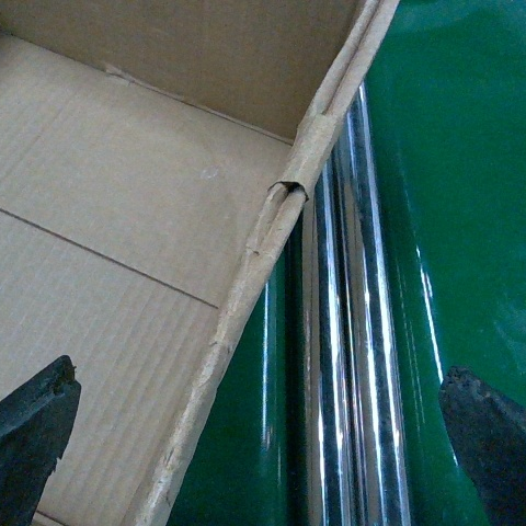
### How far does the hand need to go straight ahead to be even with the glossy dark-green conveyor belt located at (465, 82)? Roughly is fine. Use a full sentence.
Measured along the approach axis, the fingertips are short of the glossy dark-green conveyor belt located at (465, 82) by 15 inches.

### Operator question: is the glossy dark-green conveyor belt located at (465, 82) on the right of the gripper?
Yes.

